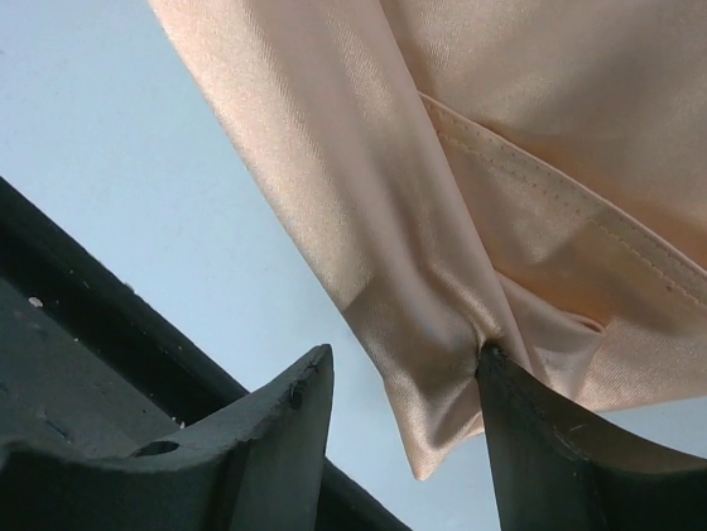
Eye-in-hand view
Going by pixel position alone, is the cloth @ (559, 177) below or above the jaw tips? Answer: above
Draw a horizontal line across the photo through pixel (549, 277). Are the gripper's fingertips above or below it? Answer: below
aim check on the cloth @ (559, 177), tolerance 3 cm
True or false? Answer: false
